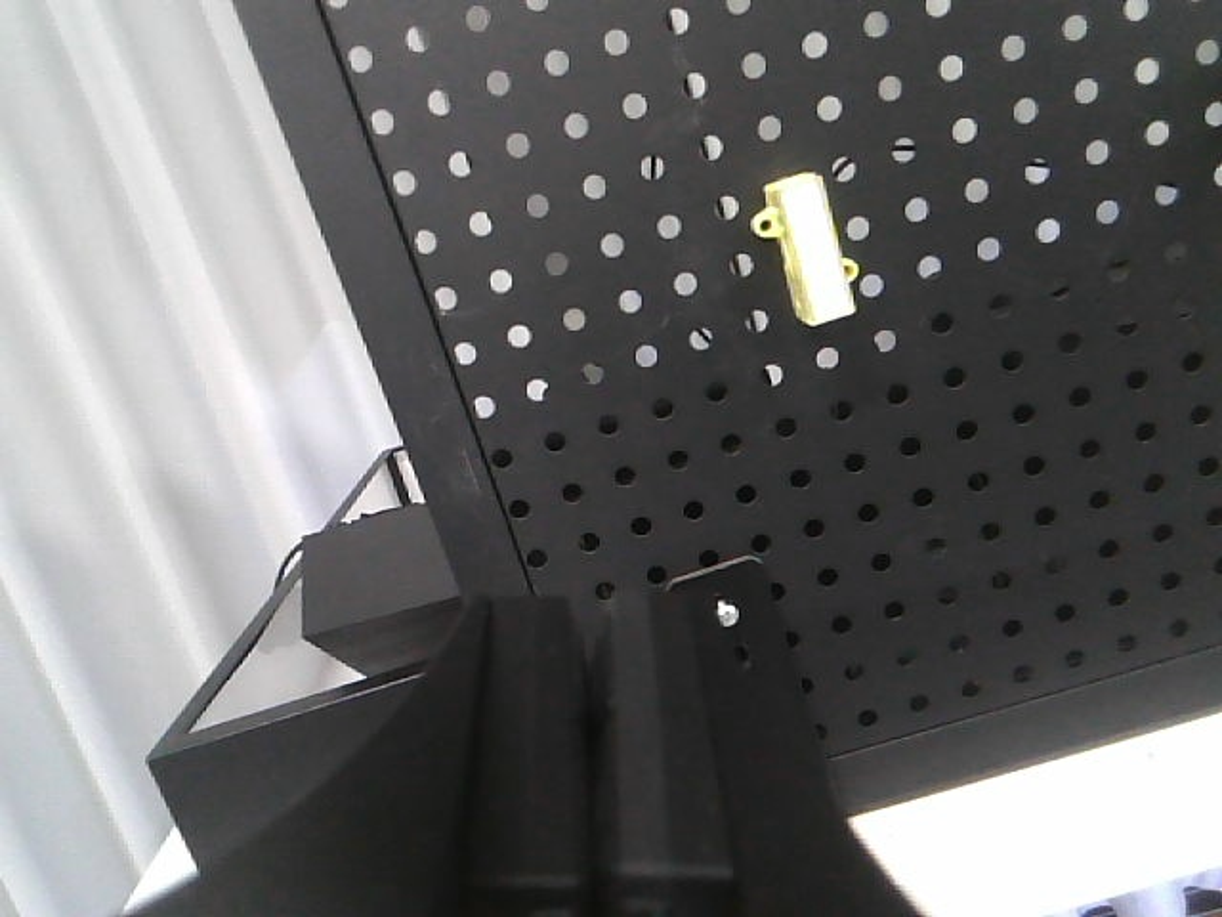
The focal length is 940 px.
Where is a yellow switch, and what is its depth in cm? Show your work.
Pixel: (812, 251)
Edge pixels: (777, 179), (833, 319)
Size in pixels = sqrt((833 - 777)^2 + (319 - 179)^2) = 151 px
Actual size: about 3.8 cm
Distance = focal length * actual size / size in pixels = 940 * 3.8 / 151 = 23.7 cm
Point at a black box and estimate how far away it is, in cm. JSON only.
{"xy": [373, 583], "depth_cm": 33.1}
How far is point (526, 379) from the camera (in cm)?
25.8
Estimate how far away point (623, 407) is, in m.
0.261
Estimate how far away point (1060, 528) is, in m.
0.276
